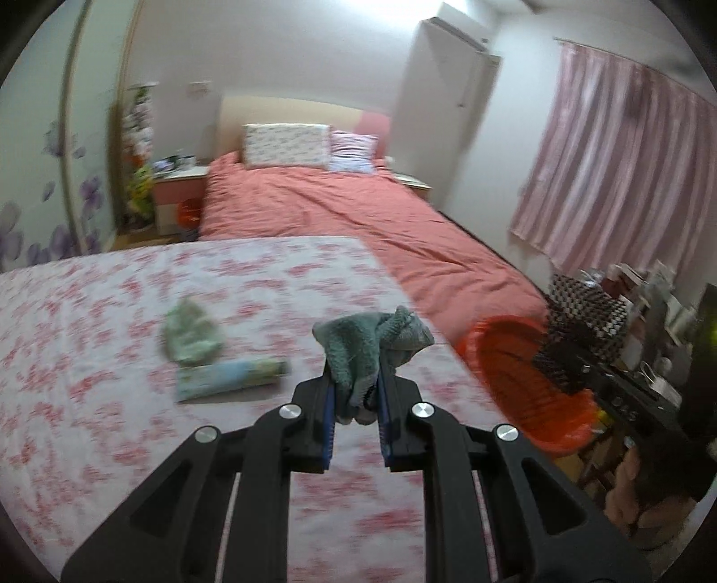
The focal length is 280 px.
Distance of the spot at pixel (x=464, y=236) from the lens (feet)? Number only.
5.1
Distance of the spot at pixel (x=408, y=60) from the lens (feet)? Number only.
6.1
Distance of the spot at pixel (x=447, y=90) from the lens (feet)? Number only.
7.3
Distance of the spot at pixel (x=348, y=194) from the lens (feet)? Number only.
5.4
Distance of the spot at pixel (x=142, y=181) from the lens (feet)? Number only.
4.7
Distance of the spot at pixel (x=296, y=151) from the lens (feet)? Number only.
6.0
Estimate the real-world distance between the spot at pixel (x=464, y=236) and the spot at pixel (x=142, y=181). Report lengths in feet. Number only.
7.4
